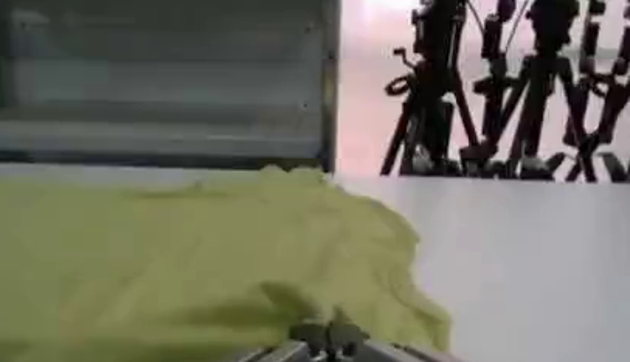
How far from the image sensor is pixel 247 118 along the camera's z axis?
130.5 centimetres

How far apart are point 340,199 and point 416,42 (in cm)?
75.0

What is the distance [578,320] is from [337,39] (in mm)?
1146

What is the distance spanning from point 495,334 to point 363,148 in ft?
3.961

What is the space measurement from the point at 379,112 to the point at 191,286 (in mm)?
1177

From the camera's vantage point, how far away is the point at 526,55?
1252 millimetres

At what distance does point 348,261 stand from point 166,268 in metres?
0.145

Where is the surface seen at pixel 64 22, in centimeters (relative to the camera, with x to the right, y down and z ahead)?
(-67.9, -42.6, 142.1)

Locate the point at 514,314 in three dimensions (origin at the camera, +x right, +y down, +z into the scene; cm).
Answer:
(14.1, 9.4, 35.5)

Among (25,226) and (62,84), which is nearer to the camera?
(25,226)

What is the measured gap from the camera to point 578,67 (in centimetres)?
127.1

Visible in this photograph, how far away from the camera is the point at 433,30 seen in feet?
3.843

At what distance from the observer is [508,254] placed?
0.450 meters

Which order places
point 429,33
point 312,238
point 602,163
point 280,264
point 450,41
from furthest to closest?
point 602,163, point 429,33, point 450,41, point 312,238, point 280,264

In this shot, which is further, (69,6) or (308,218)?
(69,6)

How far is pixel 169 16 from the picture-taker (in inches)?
55.22

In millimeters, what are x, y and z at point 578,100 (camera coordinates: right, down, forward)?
(630, -191, 1246)

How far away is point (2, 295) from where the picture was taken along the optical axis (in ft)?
1.168

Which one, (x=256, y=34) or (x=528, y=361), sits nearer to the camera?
(x=528, y=361)

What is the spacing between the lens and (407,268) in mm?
416

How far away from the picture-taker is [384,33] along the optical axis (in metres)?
1.444

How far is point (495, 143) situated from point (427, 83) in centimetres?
21.6

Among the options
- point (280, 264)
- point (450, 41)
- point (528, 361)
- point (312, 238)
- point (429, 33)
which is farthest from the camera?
point (429, 33)
